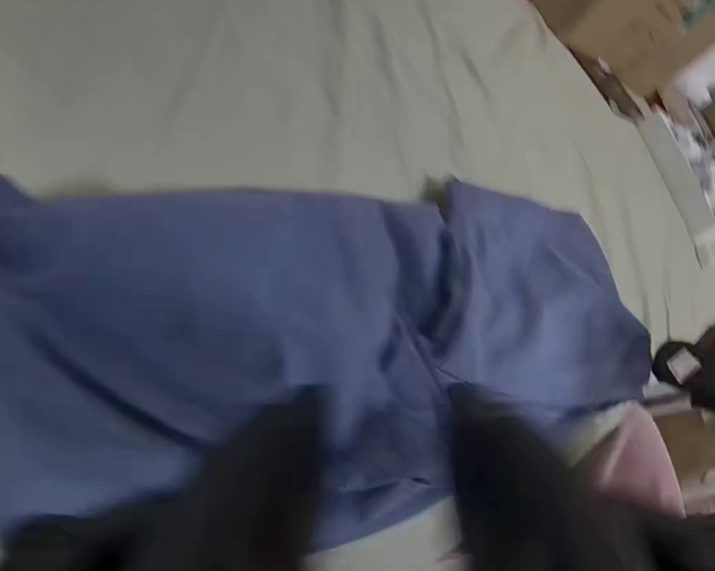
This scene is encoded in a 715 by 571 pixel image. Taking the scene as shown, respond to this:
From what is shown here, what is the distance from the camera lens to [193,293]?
0.167m

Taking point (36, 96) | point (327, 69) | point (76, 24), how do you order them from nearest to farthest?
point (36, 96) < point (76, 24) < point (327, 69)

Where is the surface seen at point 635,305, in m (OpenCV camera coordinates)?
(0.317, 0.034, 0.399)

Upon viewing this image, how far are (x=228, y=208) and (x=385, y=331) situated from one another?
9.7cm

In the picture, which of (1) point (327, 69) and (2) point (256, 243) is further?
(1) point (327, 69)

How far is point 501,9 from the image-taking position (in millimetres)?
525

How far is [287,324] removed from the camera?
183mm

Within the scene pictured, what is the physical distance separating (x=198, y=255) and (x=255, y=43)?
173 millimetres

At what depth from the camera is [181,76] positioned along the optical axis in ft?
0.693

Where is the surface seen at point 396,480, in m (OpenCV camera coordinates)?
(0.017, 0.094, 0.182)

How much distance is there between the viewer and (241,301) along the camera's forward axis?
176 mm

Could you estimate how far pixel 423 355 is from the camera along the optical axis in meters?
0.210

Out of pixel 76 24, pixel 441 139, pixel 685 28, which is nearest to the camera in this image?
pixel 76 24

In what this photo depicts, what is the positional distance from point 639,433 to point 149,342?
40.7cm

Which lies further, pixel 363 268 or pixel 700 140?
pixel 700 140

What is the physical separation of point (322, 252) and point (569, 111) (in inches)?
19.28

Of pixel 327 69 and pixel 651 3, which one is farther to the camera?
pixel 651 3

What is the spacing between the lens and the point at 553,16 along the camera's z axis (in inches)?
24.79

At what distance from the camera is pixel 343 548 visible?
0.581 feet

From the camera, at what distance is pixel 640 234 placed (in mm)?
479

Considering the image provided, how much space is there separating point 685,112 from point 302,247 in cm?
141.1

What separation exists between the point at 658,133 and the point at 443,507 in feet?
2.747

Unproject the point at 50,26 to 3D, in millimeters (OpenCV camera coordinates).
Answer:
(-198, -150, 172)
